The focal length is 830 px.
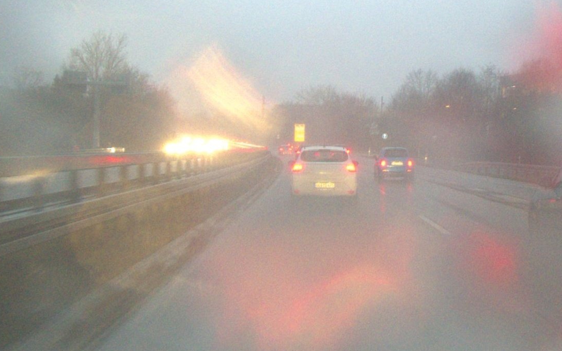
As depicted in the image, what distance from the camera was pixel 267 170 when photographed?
66.8ft

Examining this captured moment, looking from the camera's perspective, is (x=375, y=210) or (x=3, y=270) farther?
(x=375, y=210)

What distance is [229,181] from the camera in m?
29.6

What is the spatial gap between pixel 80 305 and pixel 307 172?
12.7 metres

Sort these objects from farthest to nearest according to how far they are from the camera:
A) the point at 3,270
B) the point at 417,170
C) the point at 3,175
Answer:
1. the point at 417,170
2. the point at 3,270
3. the point at 3,175

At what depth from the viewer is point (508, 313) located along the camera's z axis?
7715mm

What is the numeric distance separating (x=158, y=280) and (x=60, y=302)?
1.78 meters

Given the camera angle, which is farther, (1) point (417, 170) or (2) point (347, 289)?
(1) point (417, 170)

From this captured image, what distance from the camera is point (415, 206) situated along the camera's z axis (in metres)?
35.9

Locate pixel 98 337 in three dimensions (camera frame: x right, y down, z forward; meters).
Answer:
(-1.45, 1.23, 6.84)

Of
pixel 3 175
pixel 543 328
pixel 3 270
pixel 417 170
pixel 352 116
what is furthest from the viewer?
pixel 417 170

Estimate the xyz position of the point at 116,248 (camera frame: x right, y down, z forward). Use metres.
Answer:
(-2.23, 0.95, 11.71)

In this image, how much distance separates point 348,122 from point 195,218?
5.19m

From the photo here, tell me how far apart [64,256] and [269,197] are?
10.1 meters

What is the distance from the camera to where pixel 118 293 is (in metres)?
8.50

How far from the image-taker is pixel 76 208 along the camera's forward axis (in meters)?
9.52

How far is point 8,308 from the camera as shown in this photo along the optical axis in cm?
773

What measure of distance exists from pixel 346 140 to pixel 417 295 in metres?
11.6

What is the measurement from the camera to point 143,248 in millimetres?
12095

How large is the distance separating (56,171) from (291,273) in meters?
11.5

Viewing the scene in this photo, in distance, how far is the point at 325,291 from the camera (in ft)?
65.9

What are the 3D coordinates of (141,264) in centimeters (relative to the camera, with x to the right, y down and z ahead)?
(-166, 101, 1021)
